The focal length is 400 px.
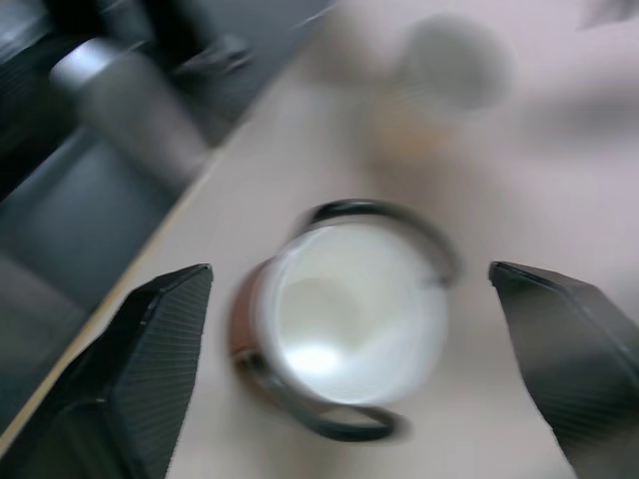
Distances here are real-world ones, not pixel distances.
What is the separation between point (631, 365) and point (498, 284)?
0.129ft

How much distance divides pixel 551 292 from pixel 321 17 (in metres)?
0.364

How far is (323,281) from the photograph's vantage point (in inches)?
10.11

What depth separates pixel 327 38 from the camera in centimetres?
35.8

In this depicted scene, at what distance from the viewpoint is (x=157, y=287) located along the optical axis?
0.252ft

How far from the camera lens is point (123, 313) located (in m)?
0.070

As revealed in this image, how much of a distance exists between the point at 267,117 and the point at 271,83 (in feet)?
0.115

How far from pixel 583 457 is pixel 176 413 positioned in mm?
74

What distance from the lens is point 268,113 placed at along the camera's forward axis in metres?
0.319

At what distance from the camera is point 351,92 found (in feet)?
1.127

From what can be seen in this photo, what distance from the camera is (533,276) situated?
0.277 feet

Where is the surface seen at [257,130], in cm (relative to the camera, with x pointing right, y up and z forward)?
(-4.5, 8.7, 31.2)

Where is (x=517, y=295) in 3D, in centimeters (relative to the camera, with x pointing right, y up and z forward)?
(4.7, -1.3, 9.0)

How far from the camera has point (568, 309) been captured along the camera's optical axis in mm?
72

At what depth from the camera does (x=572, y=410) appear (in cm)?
7.1

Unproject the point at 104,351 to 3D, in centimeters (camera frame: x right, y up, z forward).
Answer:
(-3.3, -1.8, 6.2)

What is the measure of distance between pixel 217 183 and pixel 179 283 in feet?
0.715
